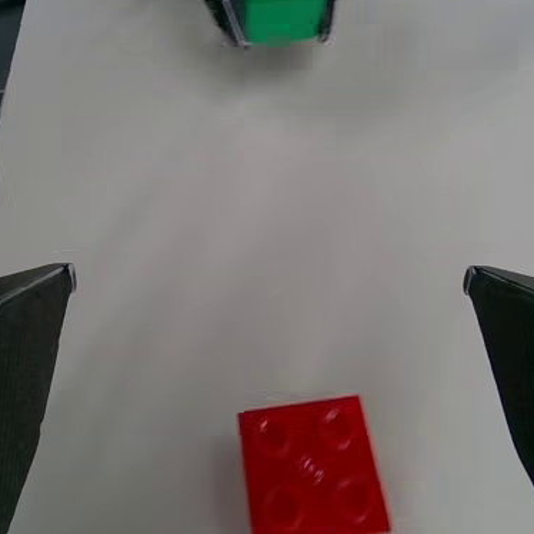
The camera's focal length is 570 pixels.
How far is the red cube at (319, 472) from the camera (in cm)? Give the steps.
Physical span ≈ 3.0 cm
Endpoints: (245, 483), (375, 465)
Apparent span = sqrt((375 - 245)^2 + (483 - 465)^2) = 131 px
Distance from the camera = focal length * physical span / apparent span = 570 * 3.0 / 131 = 13.1 cm
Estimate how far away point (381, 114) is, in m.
0.24
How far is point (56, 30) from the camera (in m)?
0.29
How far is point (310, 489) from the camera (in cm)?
12.5
